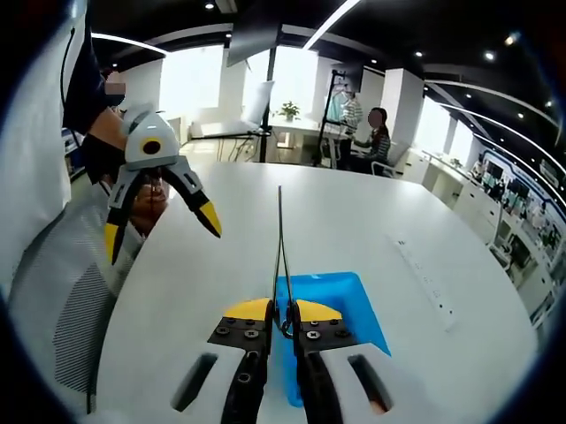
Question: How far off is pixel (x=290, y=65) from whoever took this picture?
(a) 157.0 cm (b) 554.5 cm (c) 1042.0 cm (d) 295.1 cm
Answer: d

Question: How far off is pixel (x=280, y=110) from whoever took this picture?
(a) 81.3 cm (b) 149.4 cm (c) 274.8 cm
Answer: c

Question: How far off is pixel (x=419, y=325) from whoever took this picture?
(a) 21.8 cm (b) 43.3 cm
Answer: a

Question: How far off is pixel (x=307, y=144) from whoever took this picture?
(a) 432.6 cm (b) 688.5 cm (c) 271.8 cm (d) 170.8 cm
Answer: c

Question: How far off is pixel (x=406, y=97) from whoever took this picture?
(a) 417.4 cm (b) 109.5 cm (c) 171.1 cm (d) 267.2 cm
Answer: d

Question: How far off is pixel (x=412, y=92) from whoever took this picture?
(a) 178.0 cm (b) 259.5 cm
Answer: b

